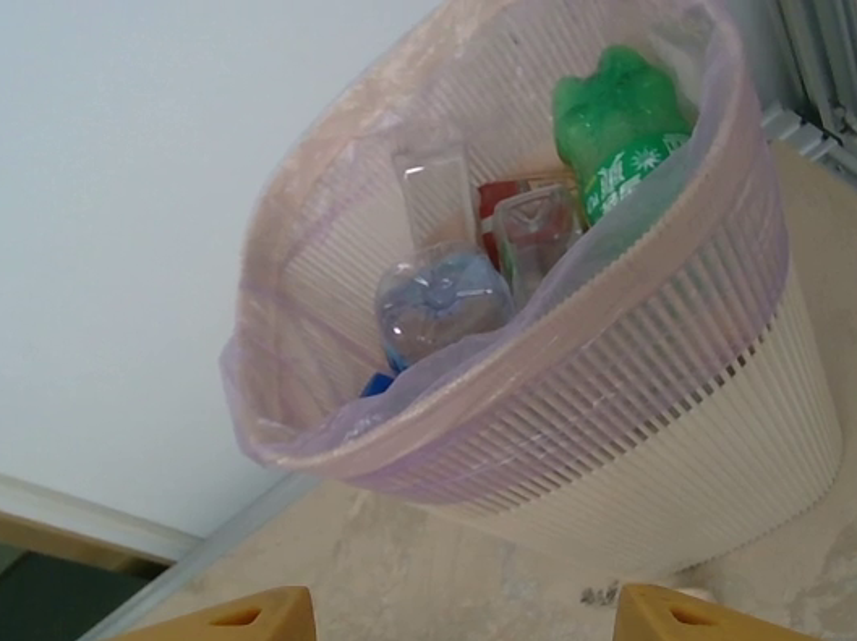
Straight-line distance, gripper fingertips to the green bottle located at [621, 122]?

10.1 inches.

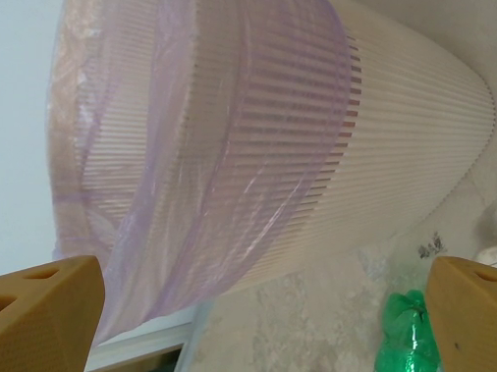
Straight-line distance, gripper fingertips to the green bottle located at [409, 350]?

11.9 inches.

